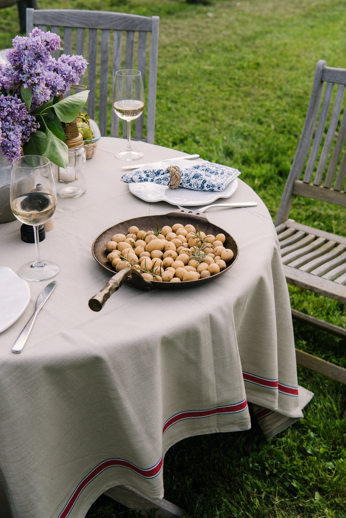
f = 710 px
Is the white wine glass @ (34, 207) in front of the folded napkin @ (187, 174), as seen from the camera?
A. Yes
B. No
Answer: A. Yes
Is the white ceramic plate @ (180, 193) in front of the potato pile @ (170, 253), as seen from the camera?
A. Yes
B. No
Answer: B. No
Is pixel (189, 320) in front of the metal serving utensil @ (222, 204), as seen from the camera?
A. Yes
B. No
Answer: A. Yes
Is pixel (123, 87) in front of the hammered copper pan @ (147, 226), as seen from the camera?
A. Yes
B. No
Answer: B. No
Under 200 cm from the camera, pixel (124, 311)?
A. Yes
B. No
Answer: A. Yes
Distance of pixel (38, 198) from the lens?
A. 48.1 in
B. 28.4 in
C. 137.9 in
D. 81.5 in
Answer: A. 48.1 in
